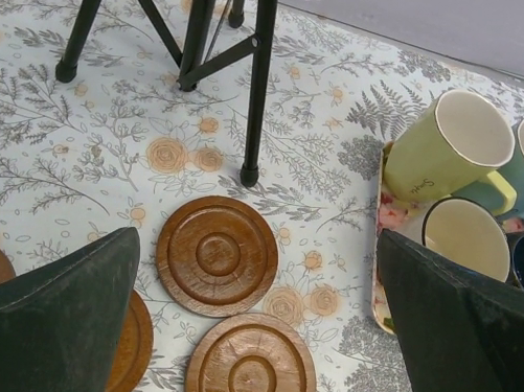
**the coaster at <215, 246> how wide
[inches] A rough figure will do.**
4

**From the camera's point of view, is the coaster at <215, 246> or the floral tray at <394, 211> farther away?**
floral tray

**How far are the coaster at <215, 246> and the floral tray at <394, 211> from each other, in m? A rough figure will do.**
0.20

